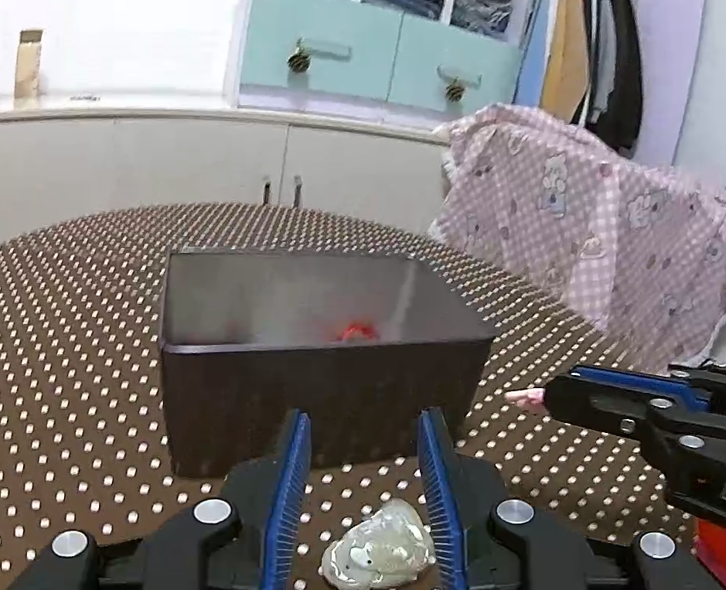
(1) Can you see whether the surface at (441, 162) or the surface at (564, 272) is farther from the camera?
Solution: The surface at (441, 162), it's more distant.
(2) Can you see whether the surface at (614, 279) or the surface at (56, 335) is farther from the camera?
Solution: The surface at (614, 279), it's more distant.
(3) Can you see whether the surface at (475, 21) or the surface at (236, 206) is farther from the camera?
Solution: The surface at (475, 21), it's more distant.
(4) How far into the scene is the surface at (168, 475), counting from the camera?
Solution: About 18.2 cm.
(5) Give an estimate of the distance between the surface at (56, 335) and the surface at (168, 475).
Solution: Just about 13.4 cm.
(6) Next, the distance between the surface at (236, 206) and the surface at (614, 279).
Solution: I'd say 72.3 cm.
